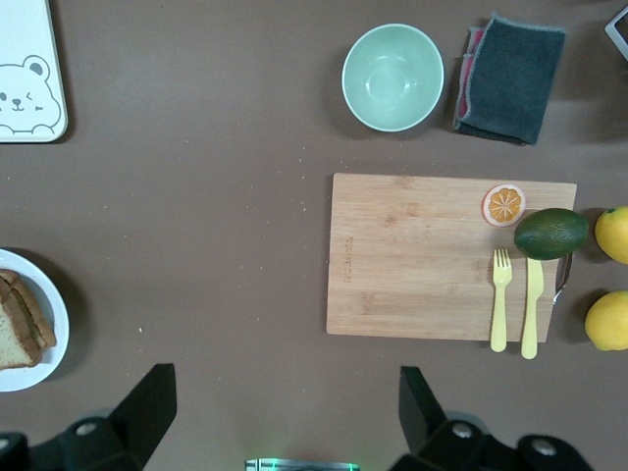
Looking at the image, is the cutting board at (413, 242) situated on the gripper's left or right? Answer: right
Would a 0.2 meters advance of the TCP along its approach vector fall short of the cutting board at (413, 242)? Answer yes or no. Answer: yes
